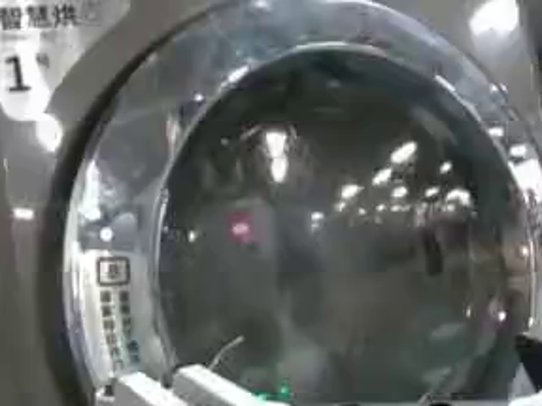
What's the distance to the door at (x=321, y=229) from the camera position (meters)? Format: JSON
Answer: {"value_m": 0.643}
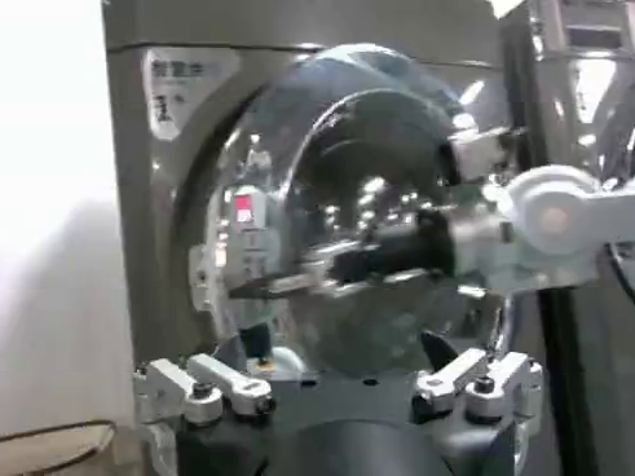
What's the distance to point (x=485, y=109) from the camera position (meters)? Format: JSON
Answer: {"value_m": 0.741}
